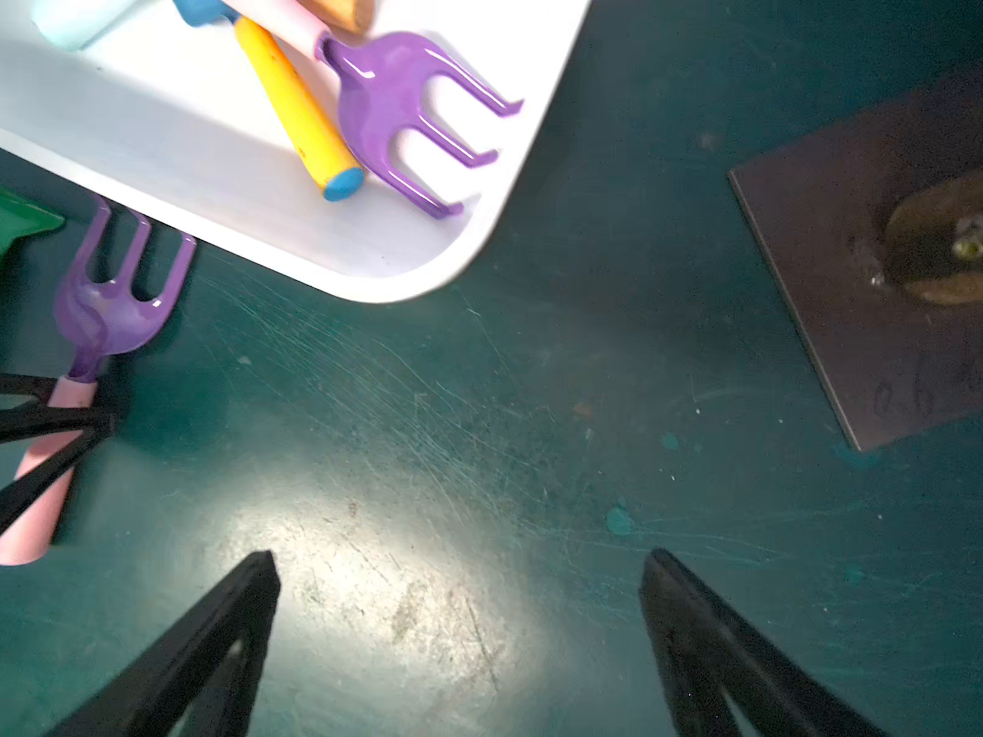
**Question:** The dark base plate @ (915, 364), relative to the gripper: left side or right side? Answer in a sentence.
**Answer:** For alignment with the dark base plate @ (915, 364), the direction of travel is right.

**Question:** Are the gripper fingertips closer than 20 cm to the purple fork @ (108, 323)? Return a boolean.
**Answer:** False

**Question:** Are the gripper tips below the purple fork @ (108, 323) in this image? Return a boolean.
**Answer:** True.

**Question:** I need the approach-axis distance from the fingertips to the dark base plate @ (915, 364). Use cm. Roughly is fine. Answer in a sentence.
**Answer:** The forward distance from the fingertips along the approach axis to the dark base plate @ (915, 364) is 12 cm.

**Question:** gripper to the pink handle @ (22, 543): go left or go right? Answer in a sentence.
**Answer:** For alignment with the pink handle @ (22, 543), the direction of travel is left.

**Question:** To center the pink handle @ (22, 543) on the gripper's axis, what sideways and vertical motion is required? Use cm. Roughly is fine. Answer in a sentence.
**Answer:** The sideways and vertical offset from the gripper's axis to the pink handle @ (22, 543) is 24 cm left and 11 cm down.

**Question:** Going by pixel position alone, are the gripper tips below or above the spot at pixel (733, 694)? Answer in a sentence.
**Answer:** In the photo, the gripper tips are above the spot at pixel (733, 694).

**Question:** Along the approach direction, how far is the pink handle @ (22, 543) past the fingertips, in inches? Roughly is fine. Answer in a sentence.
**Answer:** Along the gripper's pointing direction, the pink handle @ (22, 543) lies ahead of the fingertips by 4 in.

